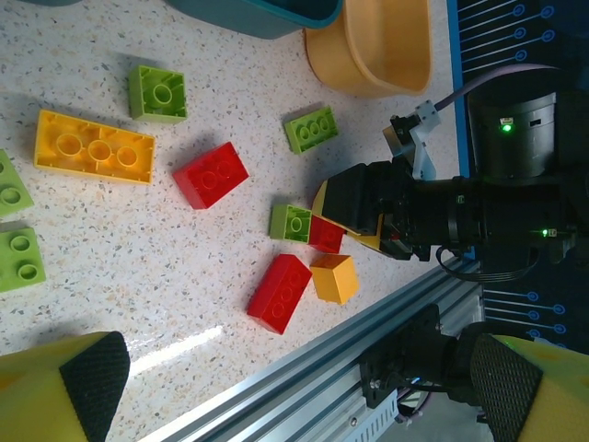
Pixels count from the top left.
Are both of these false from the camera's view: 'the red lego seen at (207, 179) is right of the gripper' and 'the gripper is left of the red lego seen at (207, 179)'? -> yes
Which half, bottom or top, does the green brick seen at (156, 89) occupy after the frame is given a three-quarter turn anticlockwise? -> top
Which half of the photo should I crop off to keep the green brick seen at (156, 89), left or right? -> right
